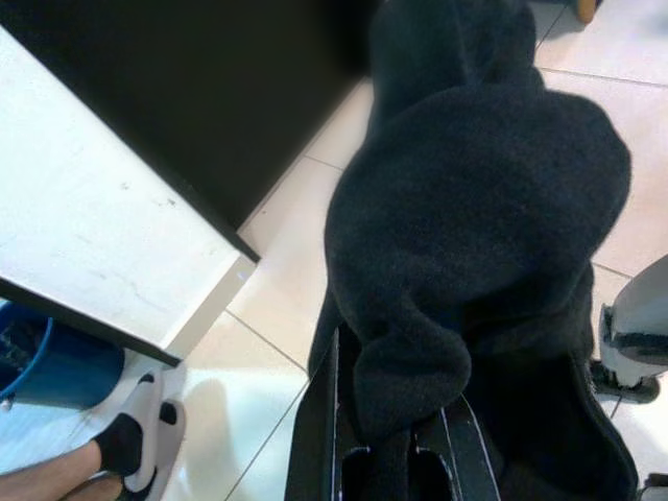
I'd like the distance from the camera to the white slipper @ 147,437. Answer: Approximately 93.5cm.
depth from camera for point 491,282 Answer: Close to 7.0cm.
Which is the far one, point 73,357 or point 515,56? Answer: It's point 73,357.
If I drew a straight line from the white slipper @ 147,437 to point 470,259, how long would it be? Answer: That's roughly 106.2cm.
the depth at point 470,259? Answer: It's 6.9cm away.
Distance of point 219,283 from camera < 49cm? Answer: no
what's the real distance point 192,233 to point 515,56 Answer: My estimate is 99.8cm.
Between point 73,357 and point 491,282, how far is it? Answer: About 117.8cm apart.
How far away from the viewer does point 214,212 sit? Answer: Roughly 102.4cm from the viewpoint.
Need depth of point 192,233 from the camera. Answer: Close to 100.8cm.
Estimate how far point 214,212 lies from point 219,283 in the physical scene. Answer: approx 20.6cm
